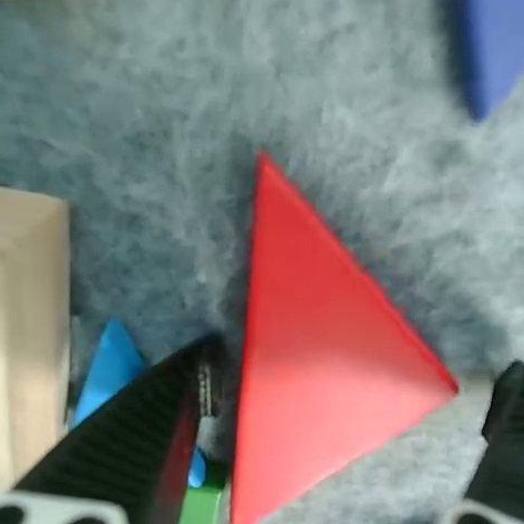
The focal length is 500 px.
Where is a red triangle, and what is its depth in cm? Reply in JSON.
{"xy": [338, 377], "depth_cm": 10.7}
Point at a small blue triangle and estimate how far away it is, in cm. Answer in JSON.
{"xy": [505, 28], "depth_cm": 7.9}
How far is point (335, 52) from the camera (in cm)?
8.9
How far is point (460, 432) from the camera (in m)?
0.123
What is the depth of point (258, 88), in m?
0.091
